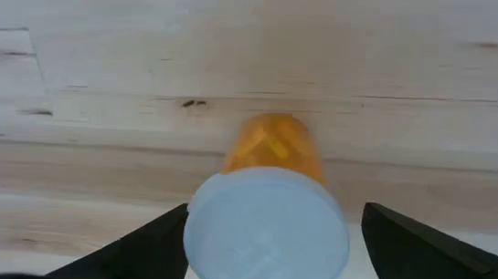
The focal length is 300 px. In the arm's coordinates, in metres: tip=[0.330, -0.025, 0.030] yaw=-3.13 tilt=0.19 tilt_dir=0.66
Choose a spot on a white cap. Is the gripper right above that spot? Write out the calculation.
White cap: pixel (267, 234)
Going straight down, the gripper lands at: (281, 216)
Offset right in the image ≈ -0.003 m
Offset up in the image ≈ 0.015 m (as if seen from straight overhead; perspective puts the point's pixel below the landing spot)
Image right, in the arm's axes = (cos(yaw), sin(yaw)) = (cos(-3.13), sin(-3.13)) = (-1.000, -0.012)
Image up, in the arm's axes = (-sin(yaw), cos(yaw)) = (0.012, -1.000)
Move = offset right × image right + offset up × image up = -0.003 × (-1.000, -0.012) + 0.015 × (0.012, -1.000) = (0.003, -0.015) m
Goal = tip + move = (0.330, -0.025) + (0.003, -0.015) = (0.333, -0.040) m
Length of the move = √(0.003² + (-0.015)²) = 0.015 m
Lined up (within 0.02 m)? 0.015 < 0.02, so yes
